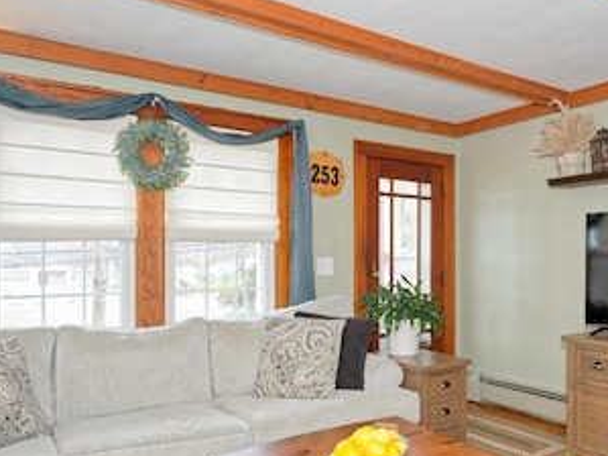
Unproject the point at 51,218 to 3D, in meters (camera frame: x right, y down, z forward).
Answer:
(-1.37, -0.04, 3.55)

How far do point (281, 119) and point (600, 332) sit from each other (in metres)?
2.61

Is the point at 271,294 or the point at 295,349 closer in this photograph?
the point at 295,349

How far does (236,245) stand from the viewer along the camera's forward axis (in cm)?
409

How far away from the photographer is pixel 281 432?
8.96 ft

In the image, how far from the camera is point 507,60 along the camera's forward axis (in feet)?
10.9

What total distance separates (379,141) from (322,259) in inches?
42.4

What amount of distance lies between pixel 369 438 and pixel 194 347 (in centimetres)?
160

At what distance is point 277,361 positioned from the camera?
3.13m

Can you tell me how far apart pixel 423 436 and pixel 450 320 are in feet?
9.04

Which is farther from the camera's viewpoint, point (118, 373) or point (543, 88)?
point (543, 88)

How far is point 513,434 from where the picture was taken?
146 inches

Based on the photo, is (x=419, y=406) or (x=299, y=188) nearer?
(x=419, y=406)

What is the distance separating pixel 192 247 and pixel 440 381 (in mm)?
1840

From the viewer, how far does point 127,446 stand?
2.49 meters

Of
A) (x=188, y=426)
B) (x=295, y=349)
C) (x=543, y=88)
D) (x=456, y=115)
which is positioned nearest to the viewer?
(x=188, y=426)

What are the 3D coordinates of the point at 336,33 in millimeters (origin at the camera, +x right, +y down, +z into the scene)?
(188, -981, 2944)

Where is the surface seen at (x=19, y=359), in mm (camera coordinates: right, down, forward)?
(-1182, 571, 2713)

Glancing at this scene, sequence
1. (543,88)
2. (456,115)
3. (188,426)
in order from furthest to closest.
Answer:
1. (456,115)
2. (543,88)
3. (188,426)

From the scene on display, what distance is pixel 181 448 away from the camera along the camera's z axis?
2543mm

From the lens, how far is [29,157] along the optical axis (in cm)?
354

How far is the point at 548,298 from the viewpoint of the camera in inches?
158

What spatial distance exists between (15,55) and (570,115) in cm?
332
